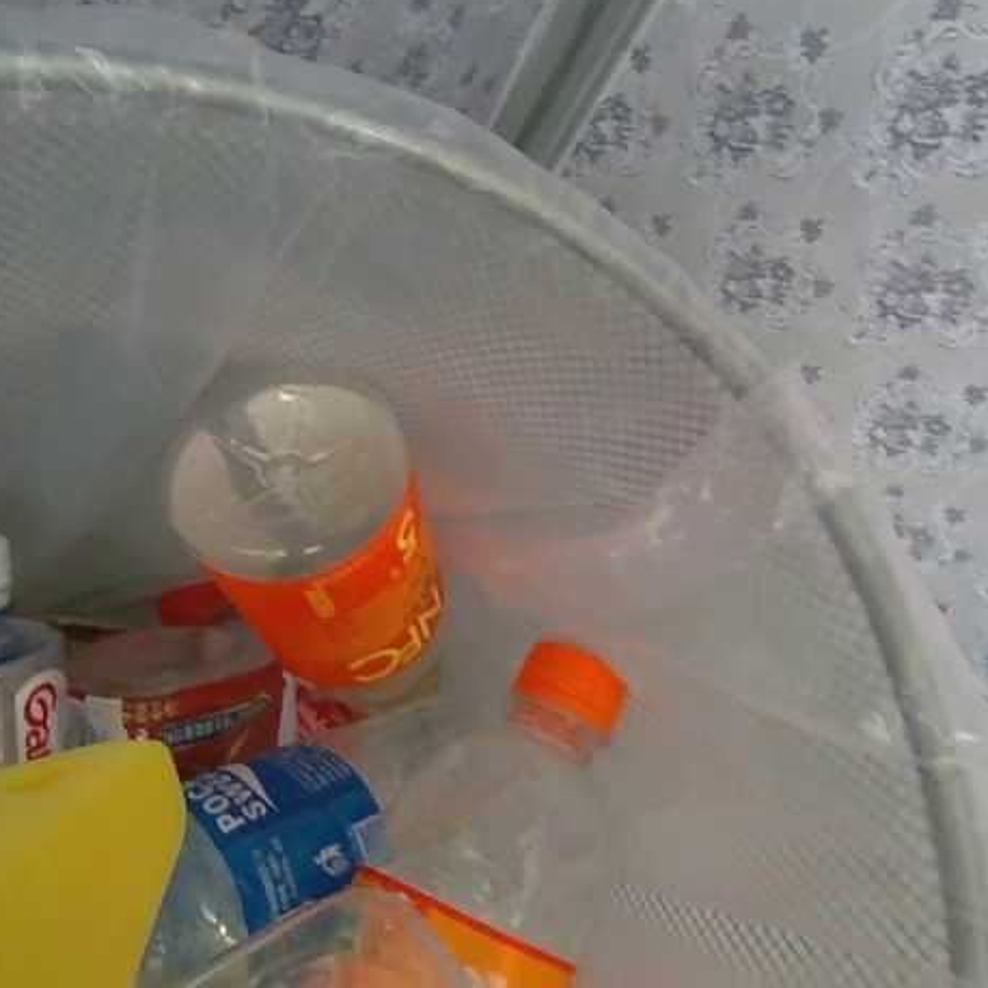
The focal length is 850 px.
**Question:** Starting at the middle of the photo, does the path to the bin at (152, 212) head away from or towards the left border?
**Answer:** towards

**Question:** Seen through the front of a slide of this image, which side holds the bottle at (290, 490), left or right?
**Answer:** left

